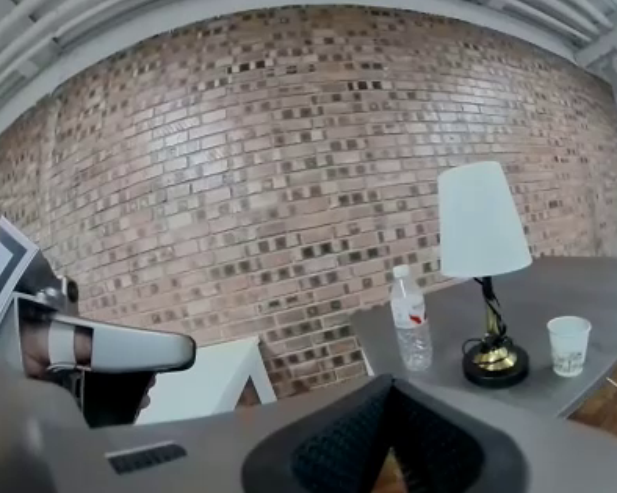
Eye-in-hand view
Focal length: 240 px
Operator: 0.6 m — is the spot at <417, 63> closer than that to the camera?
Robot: No.
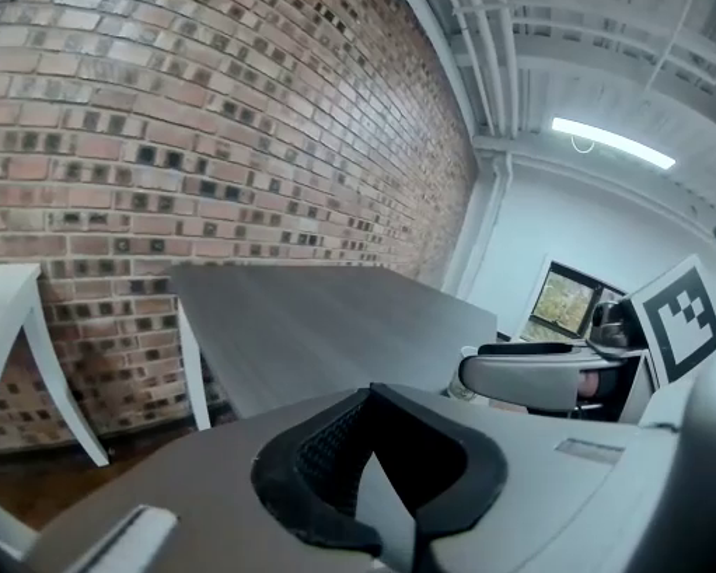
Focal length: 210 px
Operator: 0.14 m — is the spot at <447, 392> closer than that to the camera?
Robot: No.
